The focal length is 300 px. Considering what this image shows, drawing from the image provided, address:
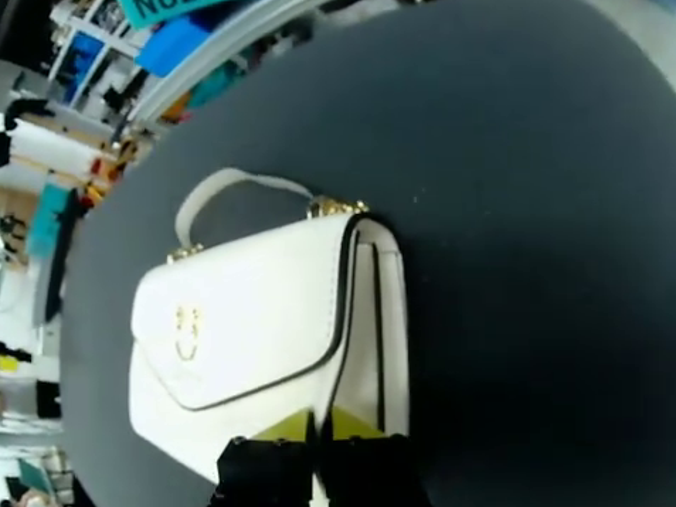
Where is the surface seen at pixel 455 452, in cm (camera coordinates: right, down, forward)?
(6.1, 9.6, 11.8)

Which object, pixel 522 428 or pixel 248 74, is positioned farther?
pixel 248 74

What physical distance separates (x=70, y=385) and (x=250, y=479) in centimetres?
75.6

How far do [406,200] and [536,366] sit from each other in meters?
0.115

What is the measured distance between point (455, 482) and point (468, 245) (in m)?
0.124

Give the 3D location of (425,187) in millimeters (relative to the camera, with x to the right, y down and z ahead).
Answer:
(52, -40, 170)

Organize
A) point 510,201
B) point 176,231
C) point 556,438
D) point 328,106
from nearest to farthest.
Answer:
1. point 556,438
2. point 510,201
3. point 328,106
4. point 176,231

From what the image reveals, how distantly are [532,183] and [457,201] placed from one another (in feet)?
0.153

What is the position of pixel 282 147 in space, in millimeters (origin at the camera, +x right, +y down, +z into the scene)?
(-45, -90, 241)

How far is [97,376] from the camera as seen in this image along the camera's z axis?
345 mm

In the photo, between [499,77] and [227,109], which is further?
[227,109]

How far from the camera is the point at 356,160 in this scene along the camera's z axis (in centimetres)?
19.9

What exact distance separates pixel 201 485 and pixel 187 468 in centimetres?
2.4

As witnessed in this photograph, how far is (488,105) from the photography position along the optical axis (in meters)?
0.163

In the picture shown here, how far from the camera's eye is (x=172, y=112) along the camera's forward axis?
1.807m

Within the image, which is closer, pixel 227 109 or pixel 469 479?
pixel 469 479

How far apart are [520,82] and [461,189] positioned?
4.02 inches

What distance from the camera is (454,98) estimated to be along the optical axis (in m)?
0.177

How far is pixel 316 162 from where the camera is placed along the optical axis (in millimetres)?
217

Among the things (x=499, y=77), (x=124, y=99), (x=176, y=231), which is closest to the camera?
(x=499, y=77)

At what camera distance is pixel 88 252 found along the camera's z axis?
50.8 cm

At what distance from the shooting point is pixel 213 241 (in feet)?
0.827

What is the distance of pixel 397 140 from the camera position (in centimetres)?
18.8
